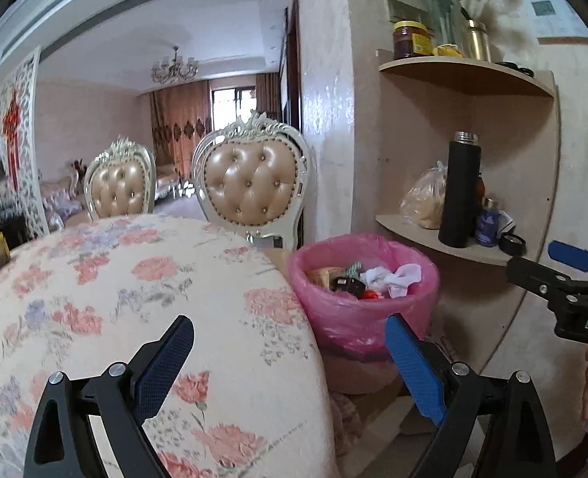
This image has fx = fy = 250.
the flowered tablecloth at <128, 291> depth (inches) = 13.4
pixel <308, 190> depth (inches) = 42.0
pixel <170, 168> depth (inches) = 197.0
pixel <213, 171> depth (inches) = 41.1
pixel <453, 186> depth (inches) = 14.7
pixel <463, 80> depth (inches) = 13.9
